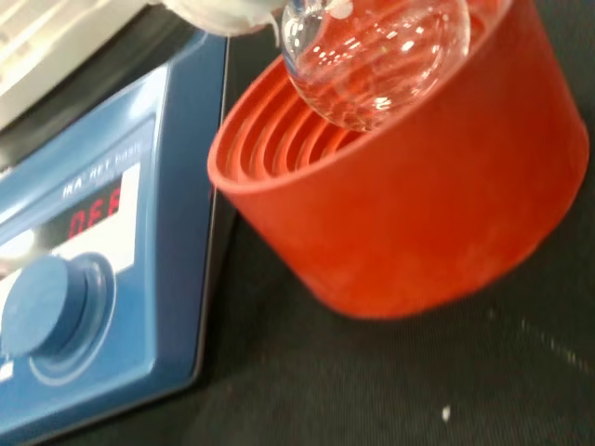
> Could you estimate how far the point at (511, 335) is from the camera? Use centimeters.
12.1 cm
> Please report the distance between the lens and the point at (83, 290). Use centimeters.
16.7 cm
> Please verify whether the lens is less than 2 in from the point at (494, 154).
no
